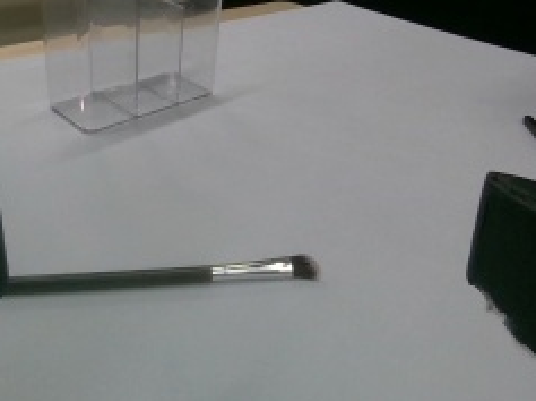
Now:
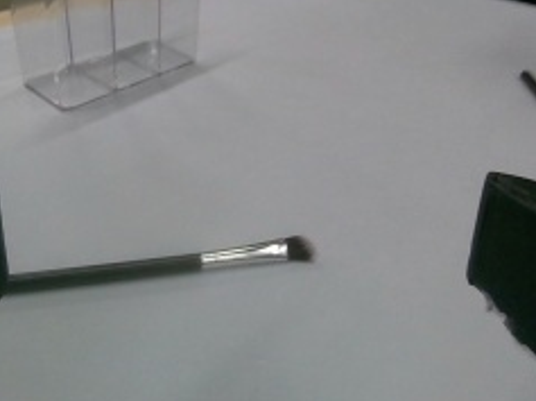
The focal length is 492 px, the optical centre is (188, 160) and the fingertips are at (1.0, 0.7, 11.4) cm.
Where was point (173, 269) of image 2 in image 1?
[184, 279]
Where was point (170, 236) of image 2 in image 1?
[180, 249]
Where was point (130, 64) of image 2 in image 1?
[150, 93]
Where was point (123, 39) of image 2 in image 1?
[145, 71]
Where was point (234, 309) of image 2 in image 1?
[240, 318]
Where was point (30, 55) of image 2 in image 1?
[58, 81]
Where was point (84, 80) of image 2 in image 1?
[107, 106]
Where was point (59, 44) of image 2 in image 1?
[87, 72]
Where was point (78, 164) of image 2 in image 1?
[96, 181]
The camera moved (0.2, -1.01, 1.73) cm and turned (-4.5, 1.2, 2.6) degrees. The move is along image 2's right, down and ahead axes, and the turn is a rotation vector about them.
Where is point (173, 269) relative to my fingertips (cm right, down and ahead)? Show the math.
Same point in image 1: (184, 279)
Lens distortion: small
Without the rotation = (184, 279) rotated by (4.5, -1.2, -2.6) degrees = (178, 239)
Shift in y = 239 - 269 = -30 px
Pixels from centre = 239 - 160 = 79 px
Depth = (focal length * move down - pixels from centre * move ahead) / shift = (492 * (-1.01) - 79 * 1.73) / (-30) = (-496.92 - 136.67) / (-30) = -633.59 / (-30) = 21.1 cm
Right of the camera = (x - centre x) * depth / focal length = (173 - 188) * 21.1 / 492 = -0.6 cm
Down from the camera = (y - centre y) * depth / focal length = (269 - 160) * 21.1 / 492 = 4.7 cm
From the fingertips = (right, down, depth) - fingertips = (-0.6, 4.7, 21.1) - (1.0, 0.7, 11.4) = (-1.6, 4.0, 9.7) cm
Between the fingers? no
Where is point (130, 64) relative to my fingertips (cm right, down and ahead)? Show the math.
Same point in image 1: (150, 93)
Lens distortion: small
Without the rotation = (150, 93) rotated by (4.5, -1.2, -2.6) degrees = (135, 55)
Shift in y = 55 - 64 = -9 px, too small to triangulate
Estimated depth ~ 34.5 cm
Right of the camera = (x - centre x) * depth / focal length = (130 - 188) * 34.5 / 492 = -4.1 cm
Down from the camera = (y - centre y) * depth / focal length = (64 - 160) * 34.5 / 492 = -6.7 cm
From the fingertips = (right, down, depth) - fingertips = (-4.1, -6.7, 34.5) - (1.0, 0.7, 11.4) = (-5.1, -7.4, 23.1) cm
Between the fingers? no
